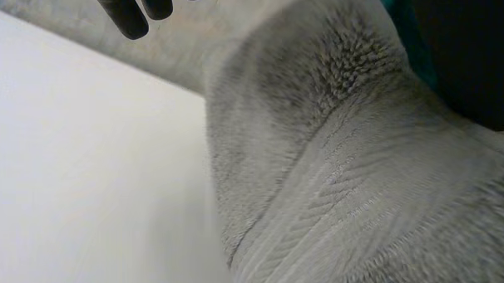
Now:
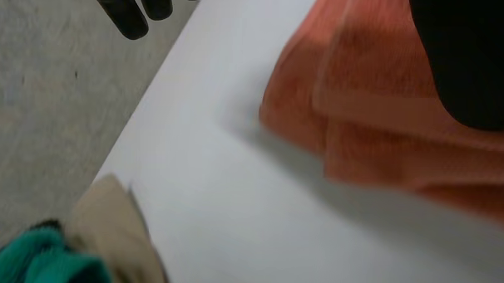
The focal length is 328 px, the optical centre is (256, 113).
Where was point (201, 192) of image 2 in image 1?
out of view
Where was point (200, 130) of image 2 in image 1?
out of view
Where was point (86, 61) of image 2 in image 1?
out of view
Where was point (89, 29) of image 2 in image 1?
out of view
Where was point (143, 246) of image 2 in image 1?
out of view
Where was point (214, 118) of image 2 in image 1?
out of view
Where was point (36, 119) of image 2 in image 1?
out of view
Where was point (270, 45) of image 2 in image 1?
out of view
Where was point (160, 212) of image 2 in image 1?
out of view
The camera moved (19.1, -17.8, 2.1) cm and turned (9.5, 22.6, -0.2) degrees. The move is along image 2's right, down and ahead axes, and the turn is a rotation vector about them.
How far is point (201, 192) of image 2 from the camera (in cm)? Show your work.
Same point in image 1: out of view, so can't triangulate
Depth by eye ≈ 26.3 cm
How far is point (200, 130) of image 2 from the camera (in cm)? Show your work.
Same point in image 1: out of view, so can't triangulate
Depth by eye ≈ 31.4 cm
